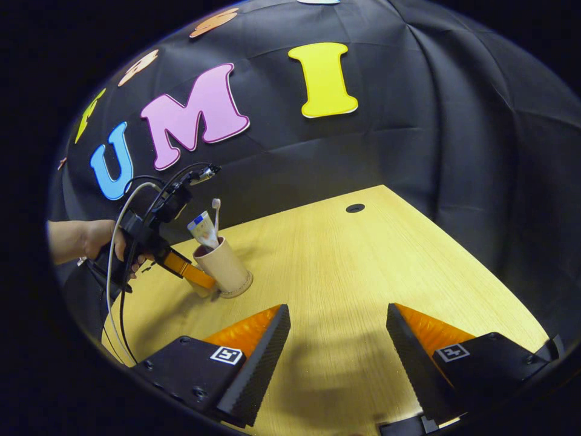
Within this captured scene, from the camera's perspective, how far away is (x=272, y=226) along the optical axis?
562 mm

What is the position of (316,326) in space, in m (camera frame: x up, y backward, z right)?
(-0.161, -0.215, 0.027)

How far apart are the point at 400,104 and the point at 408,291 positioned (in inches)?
22.52

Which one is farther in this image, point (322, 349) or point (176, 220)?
point (176, 220)

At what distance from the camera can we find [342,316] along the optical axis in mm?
216

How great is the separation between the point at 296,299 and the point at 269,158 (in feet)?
1.455

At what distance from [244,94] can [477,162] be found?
0.697 m

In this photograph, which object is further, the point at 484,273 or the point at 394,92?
the point at 394,92

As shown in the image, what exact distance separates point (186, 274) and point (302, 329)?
227 millimetres

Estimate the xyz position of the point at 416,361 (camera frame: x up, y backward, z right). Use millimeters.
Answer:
(-85, -57, 59)

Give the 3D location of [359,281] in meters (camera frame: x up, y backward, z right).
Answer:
(-0.109, -0.261, 0.100)

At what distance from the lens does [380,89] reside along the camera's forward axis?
1.313 ft

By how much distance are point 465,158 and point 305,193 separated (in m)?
0.516

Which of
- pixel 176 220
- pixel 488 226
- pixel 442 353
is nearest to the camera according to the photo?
pixel 442 353

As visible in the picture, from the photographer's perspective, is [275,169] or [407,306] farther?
[275,169]

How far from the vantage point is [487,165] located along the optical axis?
0.997 ft

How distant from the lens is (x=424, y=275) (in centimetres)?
21.7

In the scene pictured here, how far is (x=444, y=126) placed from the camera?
38.0 centimetres

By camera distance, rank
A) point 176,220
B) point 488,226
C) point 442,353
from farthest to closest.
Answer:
point 176,220 → point 488,226 → point 442,353

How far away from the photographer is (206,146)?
0.528 metres

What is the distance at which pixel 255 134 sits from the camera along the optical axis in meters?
0.508

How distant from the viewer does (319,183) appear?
1.941 ft

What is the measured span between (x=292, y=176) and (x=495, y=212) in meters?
0.648
